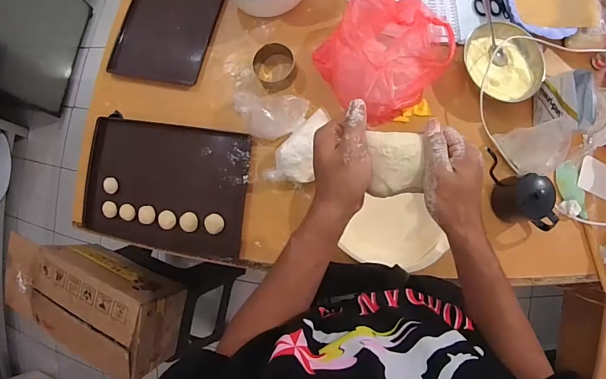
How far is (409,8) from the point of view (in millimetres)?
683

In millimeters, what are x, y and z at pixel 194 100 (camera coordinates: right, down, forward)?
(-226, -173, 768)

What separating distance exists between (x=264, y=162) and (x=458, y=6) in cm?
51.8

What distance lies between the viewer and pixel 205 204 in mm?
739

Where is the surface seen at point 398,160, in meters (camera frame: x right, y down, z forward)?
(0.098, -0.029, 0.390)

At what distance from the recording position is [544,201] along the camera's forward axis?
563mm

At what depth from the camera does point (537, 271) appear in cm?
65.9

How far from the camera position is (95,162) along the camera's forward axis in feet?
2.528

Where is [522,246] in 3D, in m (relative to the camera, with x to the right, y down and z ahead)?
(0.413, 0.123, 0.663)

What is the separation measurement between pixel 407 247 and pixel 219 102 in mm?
453

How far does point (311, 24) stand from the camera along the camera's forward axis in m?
0.752

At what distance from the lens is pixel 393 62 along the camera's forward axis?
63.7 cm

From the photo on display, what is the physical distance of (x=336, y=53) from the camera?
0.662 metres

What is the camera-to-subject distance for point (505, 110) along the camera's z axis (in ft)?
2.252

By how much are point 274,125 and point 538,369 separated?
0.587 metres
